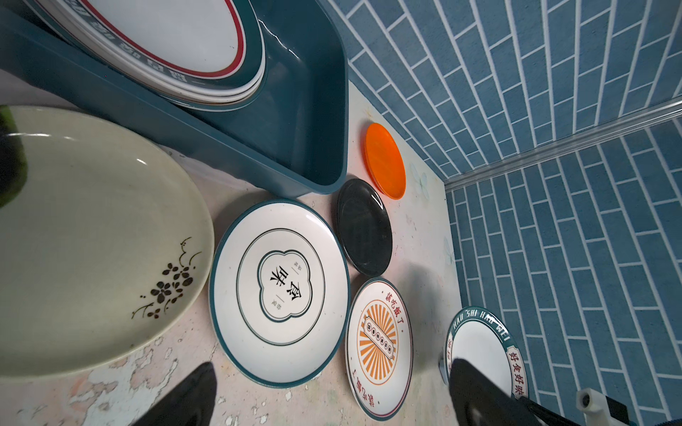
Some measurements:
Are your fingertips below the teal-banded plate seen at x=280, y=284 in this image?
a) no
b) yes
b)
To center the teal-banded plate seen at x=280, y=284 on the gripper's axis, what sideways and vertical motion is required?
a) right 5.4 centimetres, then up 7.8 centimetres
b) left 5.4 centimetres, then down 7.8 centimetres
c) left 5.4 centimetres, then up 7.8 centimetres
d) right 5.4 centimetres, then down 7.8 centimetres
b)
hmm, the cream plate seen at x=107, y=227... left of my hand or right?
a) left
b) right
a)
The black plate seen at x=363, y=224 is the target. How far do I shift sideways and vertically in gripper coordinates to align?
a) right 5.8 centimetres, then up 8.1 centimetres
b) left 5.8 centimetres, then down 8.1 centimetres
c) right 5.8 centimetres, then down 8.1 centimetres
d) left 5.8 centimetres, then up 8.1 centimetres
c)
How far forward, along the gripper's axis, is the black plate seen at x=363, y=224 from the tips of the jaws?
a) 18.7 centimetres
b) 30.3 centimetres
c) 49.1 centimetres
b)
